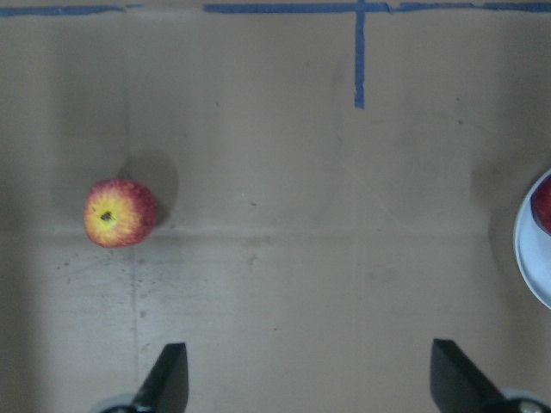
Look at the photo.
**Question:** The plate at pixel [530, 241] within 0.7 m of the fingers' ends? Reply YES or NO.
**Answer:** YES.

